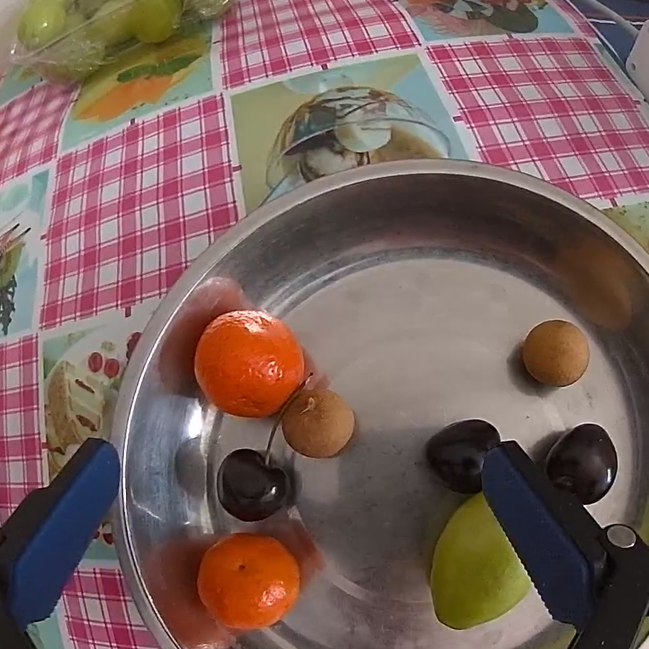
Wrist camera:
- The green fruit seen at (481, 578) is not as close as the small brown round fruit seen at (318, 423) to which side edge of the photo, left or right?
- Left
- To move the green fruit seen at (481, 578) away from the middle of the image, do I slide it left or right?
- Right
